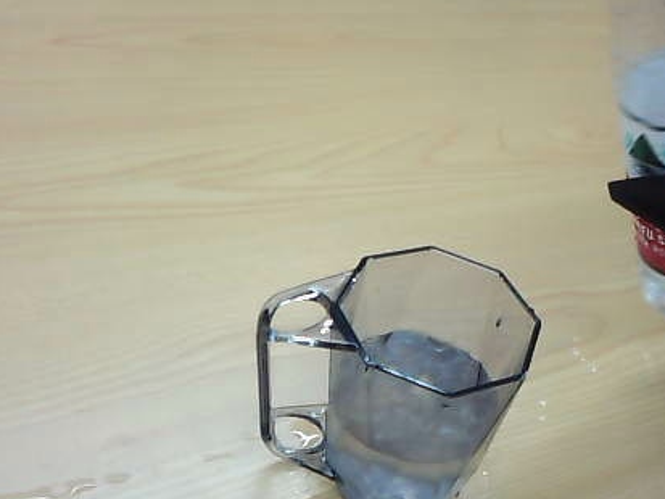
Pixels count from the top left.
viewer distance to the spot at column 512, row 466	350 millimeters
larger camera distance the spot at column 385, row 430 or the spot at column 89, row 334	the spot at column 89, row 334
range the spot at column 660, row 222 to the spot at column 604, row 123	361 millimeters
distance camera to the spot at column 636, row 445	367 millimeters
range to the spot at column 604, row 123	652 millimeters
